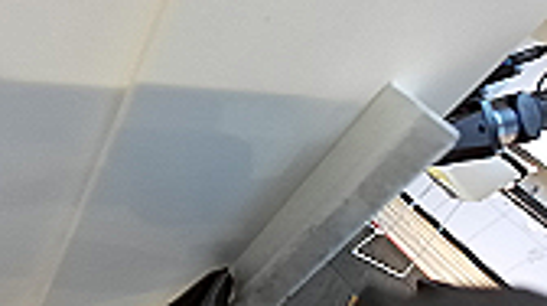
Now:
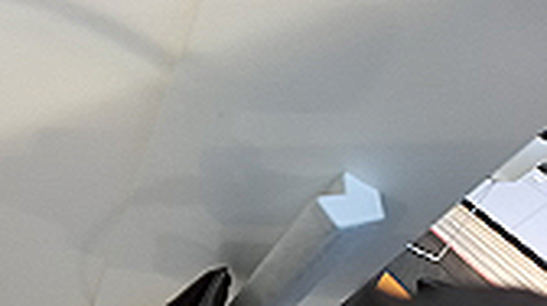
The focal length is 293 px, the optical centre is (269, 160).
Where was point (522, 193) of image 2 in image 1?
[478, 208]
